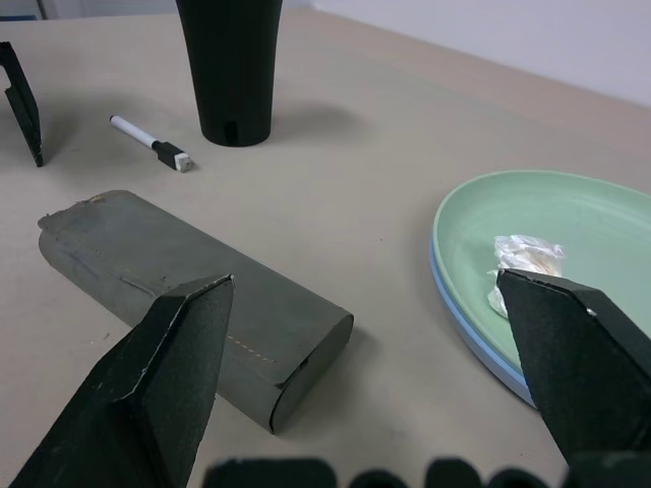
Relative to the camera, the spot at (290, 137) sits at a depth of 31.5 cm.
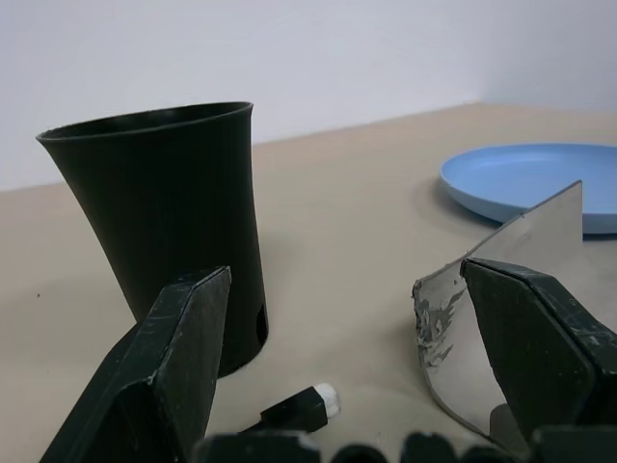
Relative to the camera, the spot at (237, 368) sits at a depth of 18.1 cm.
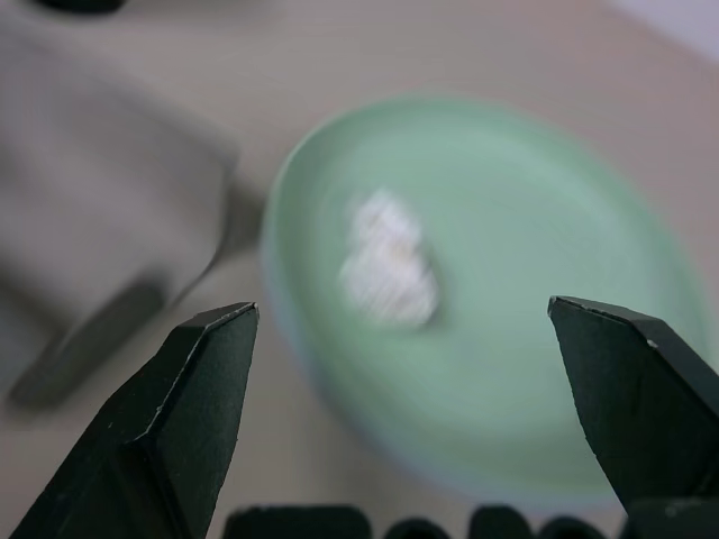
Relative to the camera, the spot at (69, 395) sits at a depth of 11.9 cm.
